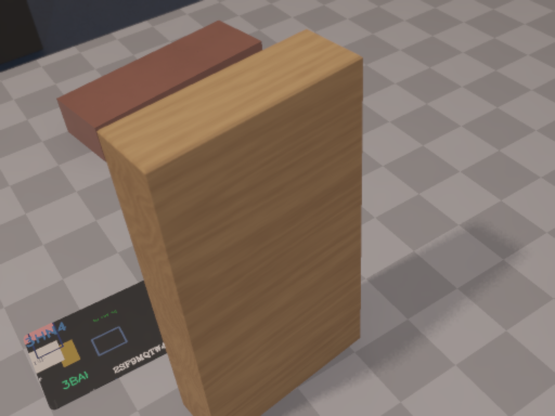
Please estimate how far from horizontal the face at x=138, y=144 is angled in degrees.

0°.

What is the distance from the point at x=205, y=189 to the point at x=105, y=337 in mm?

177 millimeters.

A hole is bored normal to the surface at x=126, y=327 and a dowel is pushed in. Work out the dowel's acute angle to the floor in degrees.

90°.

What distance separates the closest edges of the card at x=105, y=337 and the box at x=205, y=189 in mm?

28 millimeters.

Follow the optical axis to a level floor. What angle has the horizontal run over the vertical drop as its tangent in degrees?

47°.

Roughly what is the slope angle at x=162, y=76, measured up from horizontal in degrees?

0°.

